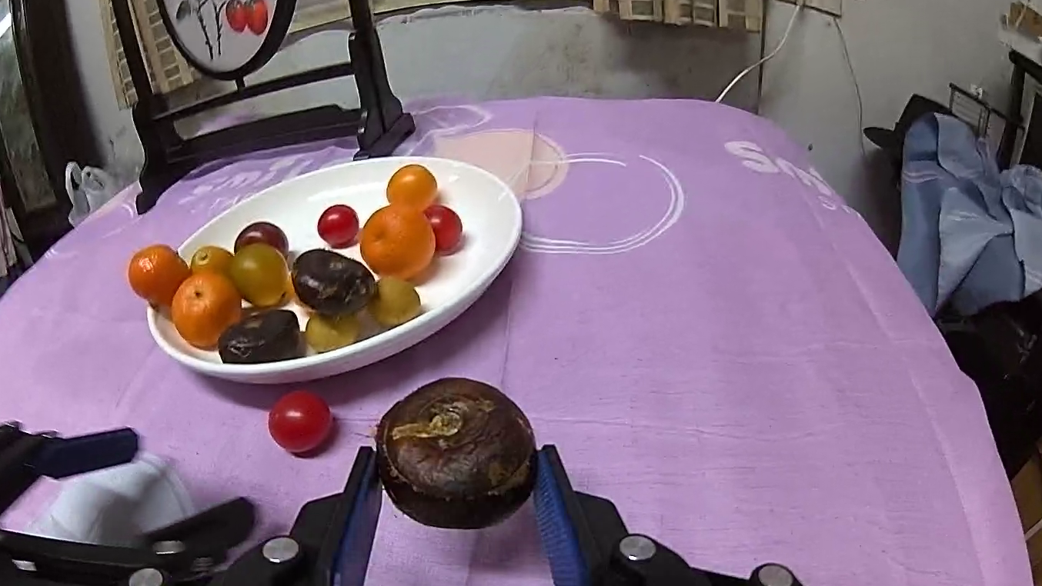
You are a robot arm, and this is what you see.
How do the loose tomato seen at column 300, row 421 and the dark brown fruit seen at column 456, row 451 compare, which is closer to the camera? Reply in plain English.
The dark brown fruit is closer.

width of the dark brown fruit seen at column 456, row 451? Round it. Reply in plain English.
Just about 4 centimeters.

